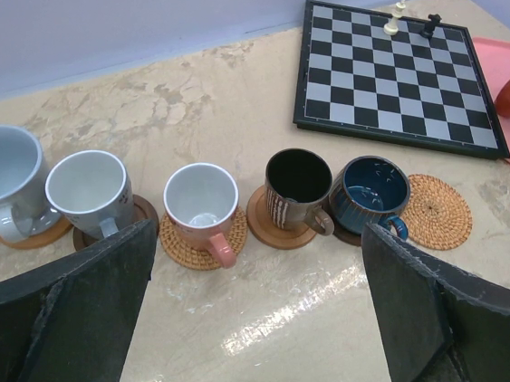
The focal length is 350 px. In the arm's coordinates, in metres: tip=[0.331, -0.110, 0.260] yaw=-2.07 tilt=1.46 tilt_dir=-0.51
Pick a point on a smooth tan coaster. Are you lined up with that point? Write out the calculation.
Smooth tan coaster: at (281, 239)
Going straight down, the gripper lands at: (245, 341)
Gap right in the image ≈ 0.035 m
Gap up in the image ≈ 0.107 m
Image right, in the arm's axes = (cos(yaw), sin(yaw)) = (cos(-2.07), sin(-2.07)) = (-0.479, -0.878)
Image up, in the arm's axes = (-sin(yaw), cos(yaw)) = (0.878, -0.479)
Move = gap right * image right + gap up * image up = 0.035 * (-0.479, -0.878) + 0.107 * (0.878, -0.479) = (0.077, -0.082) m
Target = tip + move = (0.331, -0.110) + (0.077, -0.082) = (0.408, -0.192) m
Length of the move = sqrt(0.077^2 + (-0.082)^2) = 0.112 m
Lined up (within 0.02 m)? 0.112 >= 0.02, so no
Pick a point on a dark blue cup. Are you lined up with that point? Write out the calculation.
Dark blue cup: at (371, 189)
Going straight down, the gripper lands at: (245, 341)
Gap right in the image ≈ 0.148 m
Gap up in the image ≈ 0.172 m
Image right, in the arm's axes = (cos(yaw), sin(yaw)) = (cos(-2.07), sin(-2.07)) = (-0.479, -0.878)
Image up, in the arm's axes = (-sin(yaw), cos(yaw)) = (0.878, -0.479)
Move = gap right * image right + gap up * image up = 0.148 * (-0.479, -0.878) + 0.172 * (0.878, -0.479) = (0.080, -0.212) m
Target = tip + move = (0.331, -0.110) + (0.080, -0.212) = (0.411, -0.322) m
Length of the move = sqrt(0.080^2 + (-0.212)^2) = 0.227 m
Lined up (within 0.02 m)? 0.227 >= 0.02, so no
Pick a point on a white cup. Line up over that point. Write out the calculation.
White cup: at (87, 187)
Going straight down, the gripper lands at: (245, 341)
Gap right in the image ≈ -0.165 m
Gap up in the image ≈ 0.125 m
Image right, in the arm's axes = (cos(yaw), sin(yaw)) = (cos(-2.07), sin(-2.07)) = (-0.479, -0.878)
Image up, in the arm's axes = (-sin(yaw), cos(yaw)) = (0.878, -0.479)
Move = gap right * image right + gap up * image up = -0.165 * (-0.479, -0.878) + 0.125 * (0.878, -0.479) = (0.189, 0.085) m
Target = tip + move = (0.331, -0.110) + (0.189, 0.085) = (0.520, -0.025) m
Length of the move = sqrt(0.189^2 + 0.085^2) = 0.207 m
Already lined up (within 0.02 m)? 0.207 >= 0.02, so no
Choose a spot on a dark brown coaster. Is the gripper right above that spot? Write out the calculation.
Dark brown coaster: at (143, 209)
Going straight down, the gripper lands at: (245, 341)
Gap right in the image ≈ -0.123 m
Gap up in the image ≈ 0.134 m
Image right, in the arm's axes = (cos(yaw), sin(yaw)) = (cos(-2.07), sin(-2.07)) = (-0.479, -0.878)
Image up, in the arm's axes = (-sin(yaw), cos(yaw)) = (0.878, -0.479)
Move = gap right * image right + gap up * image up = -0.123 * (-0.479, -0.878) + 0.134 * (0.878, -0.479) = (0.177, 0.044) m
Target = tip + move = (0.331, -0.110) + (0.177, 0.044) = (0.508, -0.066) m
Length of the move = sqrt(0.177^2 + 0.044^2) = 0.182 m
Lined up (within 0.02 m)? 0.182 >= 0.02, so no
